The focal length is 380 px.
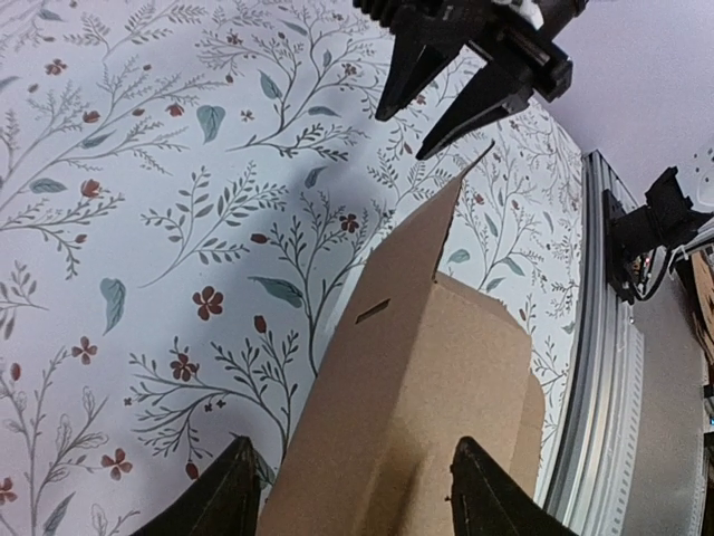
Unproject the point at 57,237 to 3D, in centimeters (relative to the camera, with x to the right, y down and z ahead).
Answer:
(-15.2, -1.3, 15.5)

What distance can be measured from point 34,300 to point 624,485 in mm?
518

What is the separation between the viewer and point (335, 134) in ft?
0.891

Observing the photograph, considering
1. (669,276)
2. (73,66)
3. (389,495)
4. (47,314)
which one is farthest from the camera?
(669,276)

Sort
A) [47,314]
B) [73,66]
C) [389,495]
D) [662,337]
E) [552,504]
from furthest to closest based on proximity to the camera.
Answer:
[662,337] > [552,504] > [73,66] > [47,314] > [389,495]

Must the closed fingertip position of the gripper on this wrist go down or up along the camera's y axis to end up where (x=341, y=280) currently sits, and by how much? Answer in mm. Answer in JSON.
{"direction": "up", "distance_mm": 41}

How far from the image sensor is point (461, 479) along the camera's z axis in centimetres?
8.3

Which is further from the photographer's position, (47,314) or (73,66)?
(73,66)

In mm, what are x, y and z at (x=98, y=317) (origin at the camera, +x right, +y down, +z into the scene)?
(-122, 27, 154)

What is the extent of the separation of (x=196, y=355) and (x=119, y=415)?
1.93 inches

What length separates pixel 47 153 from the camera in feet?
0.538

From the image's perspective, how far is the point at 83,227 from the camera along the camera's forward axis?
164 mm

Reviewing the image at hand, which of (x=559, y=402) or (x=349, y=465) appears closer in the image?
(x=349, y=465)

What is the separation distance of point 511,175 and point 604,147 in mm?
377

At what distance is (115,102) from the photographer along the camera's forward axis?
0.196 metres

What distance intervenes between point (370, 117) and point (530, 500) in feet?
0.957

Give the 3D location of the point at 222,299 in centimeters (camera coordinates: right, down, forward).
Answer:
(-6.8, 2.0, 18.8)

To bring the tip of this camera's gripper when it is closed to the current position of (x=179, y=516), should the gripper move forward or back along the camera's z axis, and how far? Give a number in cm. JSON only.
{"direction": "back", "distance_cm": 3.7}

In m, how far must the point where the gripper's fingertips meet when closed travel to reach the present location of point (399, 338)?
0.048

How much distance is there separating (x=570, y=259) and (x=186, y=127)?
388 millimetres

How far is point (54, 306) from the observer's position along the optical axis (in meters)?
0.143

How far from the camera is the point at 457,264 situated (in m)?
0.280

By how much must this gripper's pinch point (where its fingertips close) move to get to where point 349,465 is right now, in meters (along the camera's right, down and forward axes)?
(-0.002, 0.012, 0.017)

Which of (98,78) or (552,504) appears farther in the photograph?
(552,504)

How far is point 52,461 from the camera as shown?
11.7cm

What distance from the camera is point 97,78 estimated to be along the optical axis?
0.638ft

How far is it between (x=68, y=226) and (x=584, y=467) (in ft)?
1.406
